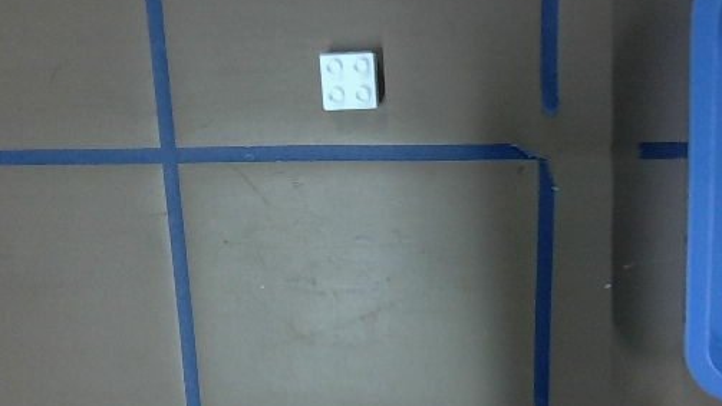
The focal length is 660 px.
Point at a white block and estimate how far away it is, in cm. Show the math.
Position in the image: (349, 72)
Edges: (349, 52), (349, 109)
Apparent size = 109 - 52 = 57 px
Real size ≈ 3.4 cm
Distance = focal length · real size / apparent size = 660 · 3.4 / 57 = 39.4 cm
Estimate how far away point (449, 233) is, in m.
0.431
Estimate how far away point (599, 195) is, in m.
0.419
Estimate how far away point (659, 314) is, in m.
0.435
